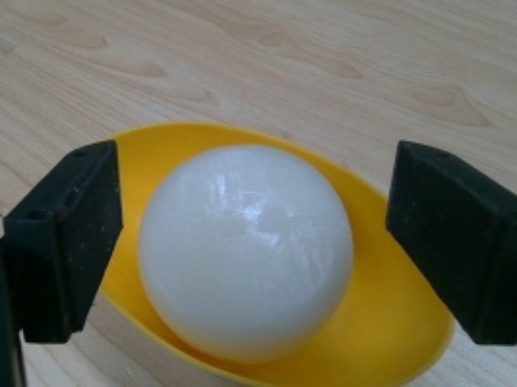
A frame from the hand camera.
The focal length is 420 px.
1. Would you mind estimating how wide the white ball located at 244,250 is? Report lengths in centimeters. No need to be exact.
About 6 centimeters.
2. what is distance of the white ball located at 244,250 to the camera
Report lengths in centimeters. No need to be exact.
About 12 centimeters.
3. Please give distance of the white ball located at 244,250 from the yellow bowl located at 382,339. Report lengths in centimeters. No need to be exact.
About 5 centimeters.
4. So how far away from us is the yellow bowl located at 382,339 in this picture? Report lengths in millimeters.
About 123 millimeters.
